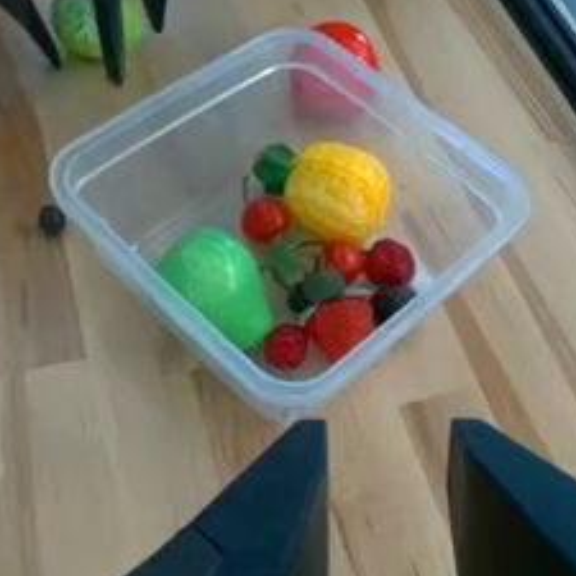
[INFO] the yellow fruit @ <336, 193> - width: 5.2 cm
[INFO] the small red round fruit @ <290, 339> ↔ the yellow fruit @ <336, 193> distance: 7.9 cm
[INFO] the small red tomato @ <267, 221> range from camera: 41.3 cm
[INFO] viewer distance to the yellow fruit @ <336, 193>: 41.2 cm
